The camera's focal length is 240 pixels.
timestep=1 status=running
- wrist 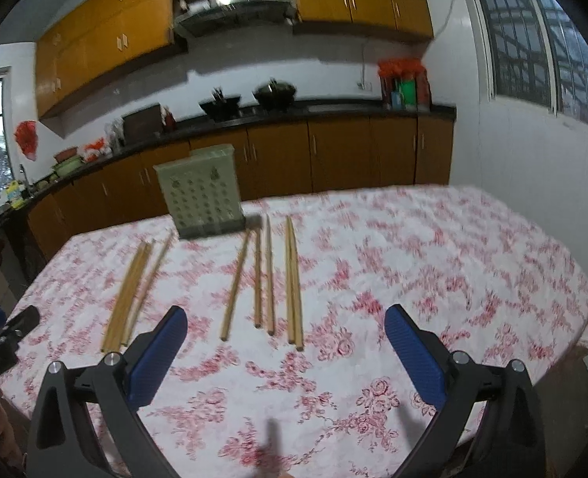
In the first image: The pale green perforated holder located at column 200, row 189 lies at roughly 373 millimeters from the camera.
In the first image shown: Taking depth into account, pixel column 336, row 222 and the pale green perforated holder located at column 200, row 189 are 244 millimeters apart.
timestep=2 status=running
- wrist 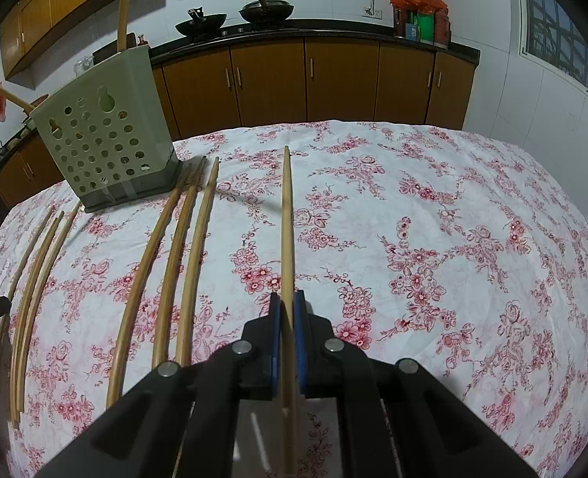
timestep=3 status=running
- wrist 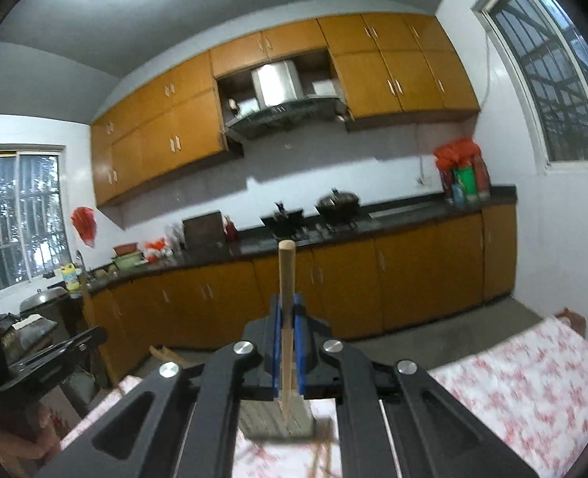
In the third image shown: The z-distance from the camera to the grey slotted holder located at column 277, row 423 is 299 millimeters.
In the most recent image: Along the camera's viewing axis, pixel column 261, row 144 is 1934 millimeters out.
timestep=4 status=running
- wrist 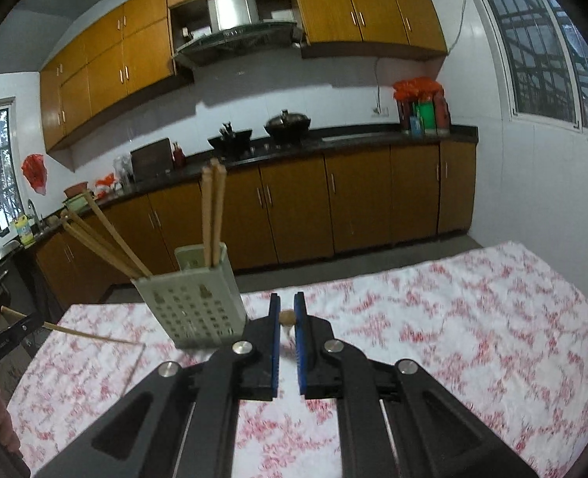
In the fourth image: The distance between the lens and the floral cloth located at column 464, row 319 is 287 millimeters.
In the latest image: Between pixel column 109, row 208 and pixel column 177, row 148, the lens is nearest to pixel column 109, row 208.
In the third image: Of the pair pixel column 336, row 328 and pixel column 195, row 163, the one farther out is pixel column 195, row 163.
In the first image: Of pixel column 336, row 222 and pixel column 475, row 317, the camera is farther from pixel column 336, row 222.
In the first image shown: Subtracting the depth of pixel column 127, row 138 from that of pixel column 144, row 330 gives -1415 millimeters.
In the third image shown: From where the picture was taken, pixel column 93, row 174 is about 1815 millimeters away.
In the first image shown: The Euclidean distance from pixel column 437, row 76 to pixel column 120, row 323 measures 2376 millimeters.
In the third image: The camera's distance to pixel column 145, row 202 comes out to 2198 millimeters.
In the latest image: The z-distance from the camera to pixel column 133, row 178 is 1787 millimeters.
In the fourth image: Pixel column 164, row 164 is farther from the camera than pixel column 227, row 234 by 246 millimeters.
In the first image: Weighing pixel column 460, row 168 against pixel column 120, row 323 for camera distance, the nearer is pixel column 120, row 323.
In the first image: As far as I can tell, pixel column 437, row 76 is 1401 millimeters from the camera.
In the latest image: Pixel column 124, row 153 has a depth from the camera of 1727 millimeters.
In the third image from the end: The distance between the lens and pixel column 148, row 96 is 156 millimeters.
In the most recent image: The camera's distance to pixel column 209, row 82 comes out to 1557 millimeters.
